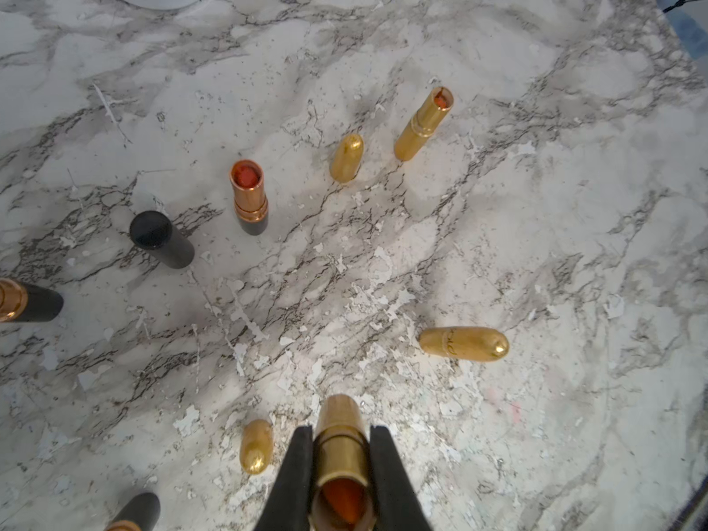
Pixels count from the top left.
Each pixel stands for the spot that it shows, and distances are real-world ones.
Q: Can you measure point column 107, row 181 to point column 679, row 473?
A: About 49.0 cm.
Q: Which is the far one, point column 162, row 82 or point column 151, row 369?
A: Point column 162, row 82.
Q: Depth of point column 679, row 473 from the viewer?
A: About 26.6 cm.
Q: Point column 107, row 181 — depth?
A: About 18.2 cm.
